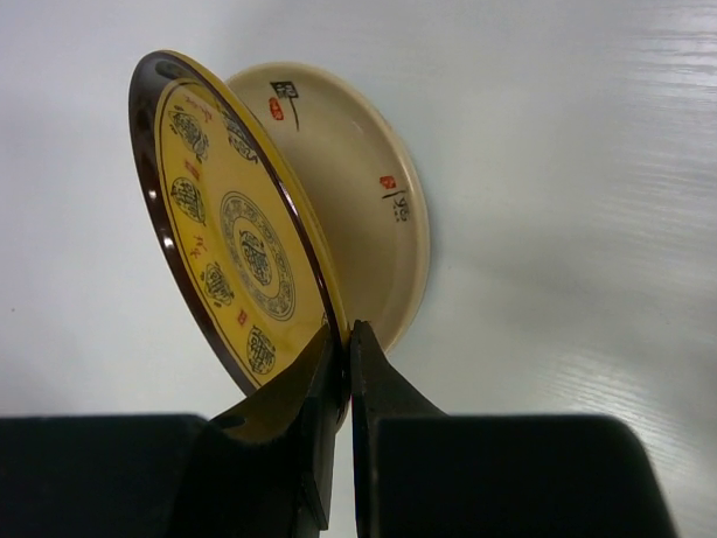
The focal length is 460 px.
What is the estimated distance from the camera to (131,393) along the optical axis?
1.144 feet

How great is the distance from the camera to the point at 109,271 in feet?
1.111

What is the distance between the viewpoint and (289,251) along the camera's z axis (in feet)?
0.522

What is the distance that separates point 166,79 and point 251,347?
4.31 inches

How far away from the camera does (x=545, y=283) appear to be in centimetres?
18.4

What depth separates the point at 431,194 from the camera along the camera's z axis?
7.95 inches

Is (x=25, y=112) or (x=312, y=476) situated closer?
(x=312, y=476)

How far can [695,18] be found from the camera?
14.7cm

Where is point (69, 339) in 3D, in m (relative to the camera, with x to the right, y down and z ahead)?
(-0.242, 0.059, 0.385)

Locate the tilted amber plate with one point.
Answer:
[227, 235]

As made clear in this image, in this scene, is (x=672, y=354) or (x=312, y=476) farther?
(x=672, y=354)

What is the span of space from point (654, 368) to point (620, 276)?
0.037 metres

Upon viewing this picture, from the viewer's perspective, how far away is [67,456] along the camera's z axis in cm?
3.2

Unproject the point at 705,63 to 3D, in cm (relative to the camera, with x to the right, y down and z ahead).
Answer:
(11.2, -6.7, 14.7)

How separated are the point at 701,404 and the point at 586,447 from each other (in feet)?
0.569

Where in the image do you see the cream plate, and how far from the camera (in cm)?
[368,189], 18.7 cm

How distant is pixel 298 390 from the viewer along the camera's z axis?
9.0 cm

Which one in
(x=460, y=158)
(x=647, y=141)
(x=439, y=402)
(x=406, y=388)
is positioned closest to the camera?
(x=406, y=388)

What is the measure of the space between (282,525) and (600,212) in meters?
0.158
